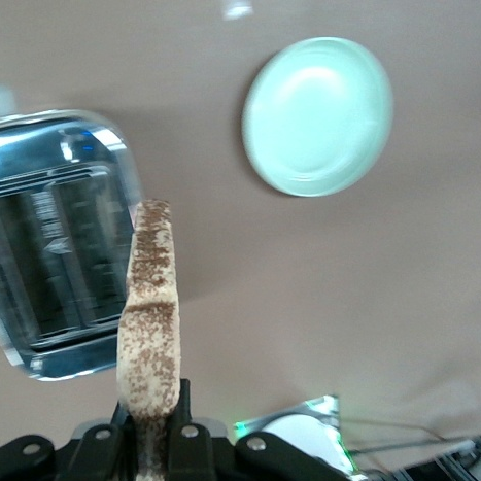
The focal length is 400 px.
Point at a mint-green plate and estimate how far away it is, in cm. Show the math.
Pixel: (317, 112)
Edge pixels: (317, 38), (317, 195)
Span in pixels = 195 - 38 = 157 px
Physical span: about 19.8 cm
Depth = focal length * physical span / span in pixels = 400 * 19.8 / 157 = 50.4 cm
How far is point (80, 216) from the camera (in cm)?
34.6
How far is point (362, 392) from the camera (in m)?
0.738
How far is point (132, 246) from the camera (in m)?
0.165
